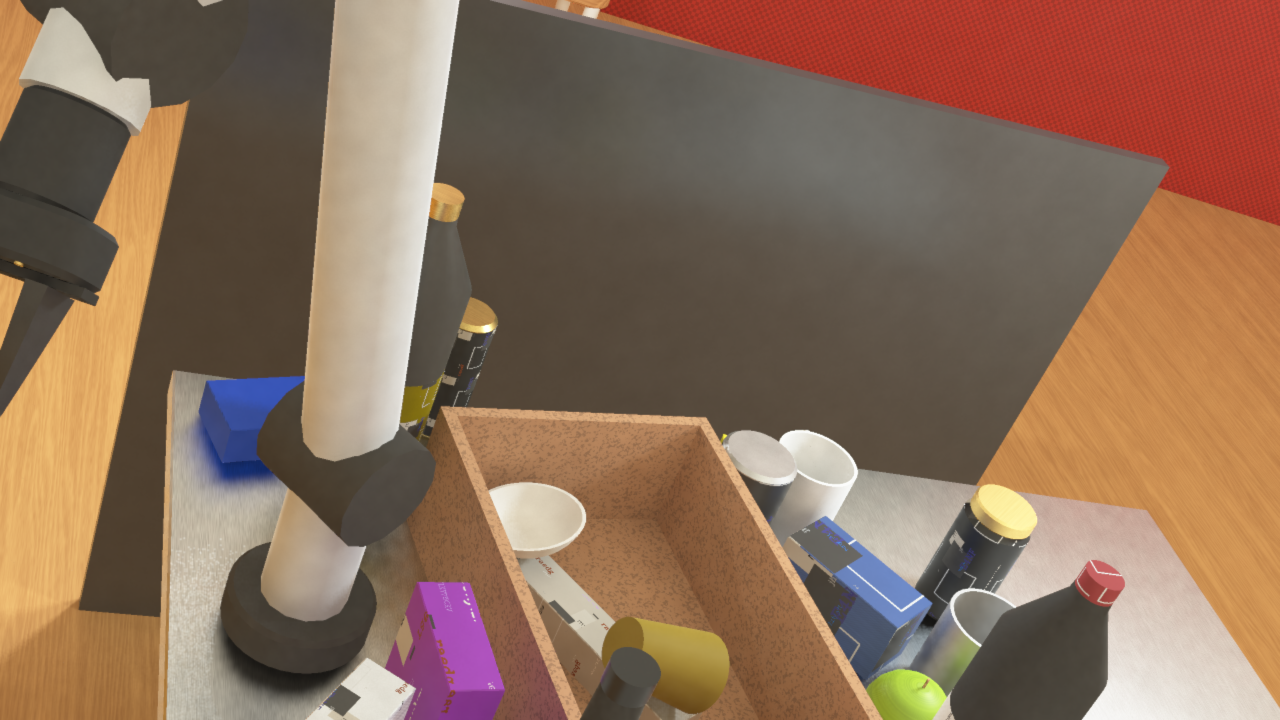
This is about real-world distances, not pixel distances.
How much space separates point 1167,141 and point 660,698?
3.74 metres

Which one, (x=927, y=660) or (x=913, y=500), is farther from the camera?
(x=913, y=500)

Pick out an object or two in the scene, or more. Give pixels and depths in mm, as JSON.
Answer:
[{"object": "jar", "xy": [978, 546], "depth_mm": 1469}, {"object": "bowl", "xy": [538, 517], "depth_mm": 1363}]

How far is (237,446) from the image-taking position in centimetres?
134.9

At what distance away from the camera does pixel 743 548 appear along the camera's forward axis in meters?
1.36

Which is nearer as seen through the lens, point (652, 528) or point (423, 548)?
point (423, 548)

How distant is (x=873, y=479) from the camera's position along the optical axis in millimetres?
1687

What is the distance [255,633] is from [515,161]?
0.70 meters

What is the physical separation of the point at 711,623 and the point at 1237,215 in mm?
3735

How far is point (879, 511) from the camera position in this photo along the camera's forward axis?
164.2 centimetres

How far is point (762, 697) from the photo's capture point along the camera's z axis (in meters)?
1.32

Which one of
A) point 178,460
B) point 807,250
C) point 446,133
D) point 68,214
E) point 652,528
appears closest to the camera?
point 68,214

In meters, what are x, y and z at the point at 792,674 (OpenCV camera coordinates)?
(0.124, 0.256, 1.287)

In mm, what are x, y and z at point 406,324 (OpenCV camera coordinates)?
(-153, -23, 1038)

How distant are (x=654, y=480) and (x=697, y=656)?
0.28m

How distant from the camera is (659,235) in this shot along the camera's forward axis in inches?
71.30

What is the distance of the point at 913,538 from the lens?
5.330 feet

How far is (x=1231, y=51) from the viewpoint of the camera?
437.7cm
